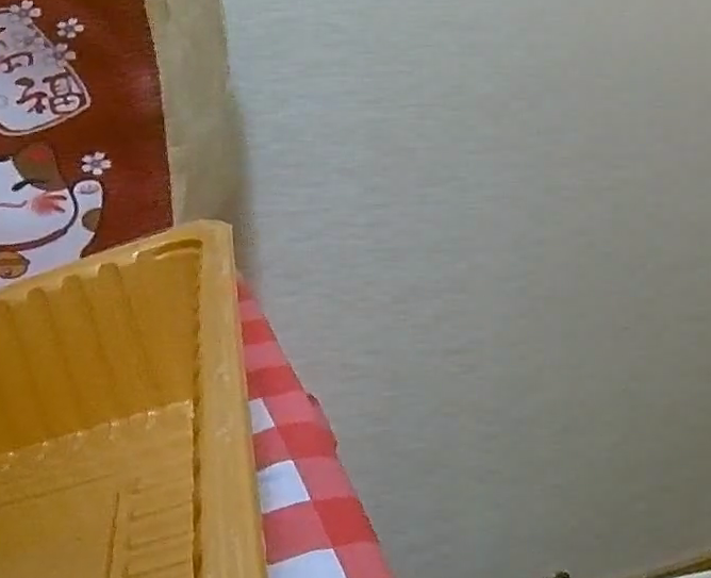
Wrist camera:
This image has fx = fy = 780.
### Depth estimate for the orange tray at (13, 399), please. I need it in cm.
28.9 centimetres

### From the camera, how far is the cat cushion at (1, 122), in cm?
46.4 centimetres

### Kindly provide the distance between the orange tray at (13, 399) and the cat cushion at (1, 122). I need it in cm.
24.8 centimetres

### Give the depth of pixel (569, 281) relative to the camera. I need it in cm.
90.6 centimetres

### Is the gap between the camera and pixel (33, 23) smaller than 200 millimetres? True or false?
false

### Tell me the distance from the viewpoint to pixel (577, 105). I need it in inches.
32.7 inches

